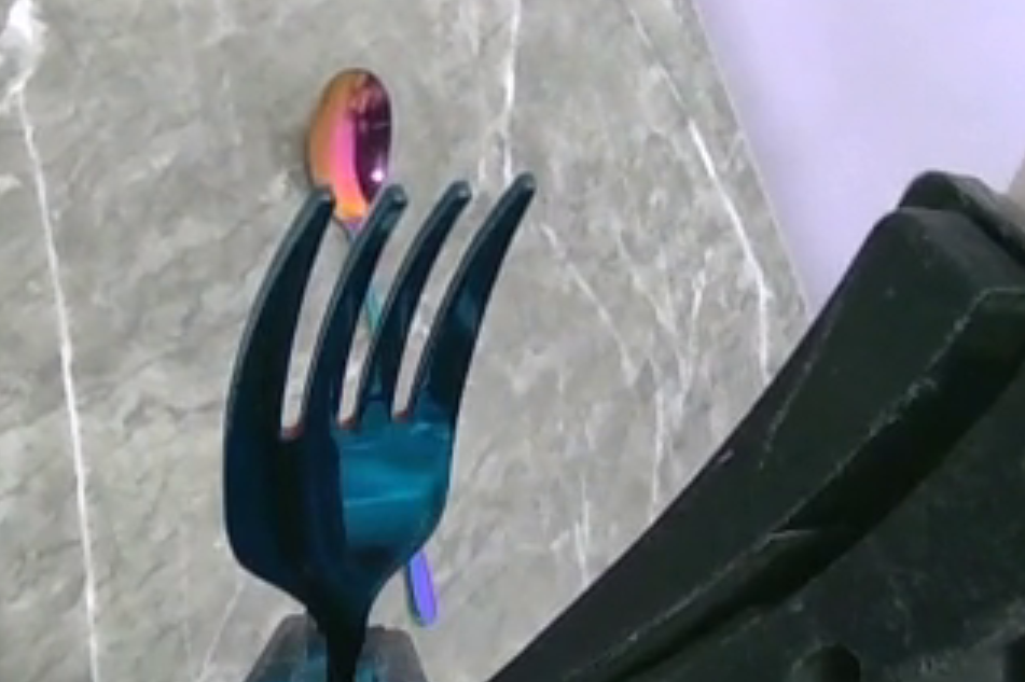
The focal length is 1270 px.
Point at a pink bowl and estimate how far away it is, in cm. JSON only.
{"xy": [350, 137], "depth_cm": 46.5}
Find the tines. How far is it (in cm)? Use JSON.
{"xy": [386, 470], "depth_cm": 13.0}
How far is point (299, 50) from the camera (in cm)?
48.0
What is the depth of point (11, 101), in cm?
40.5
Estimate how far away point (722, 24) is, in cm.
66.0
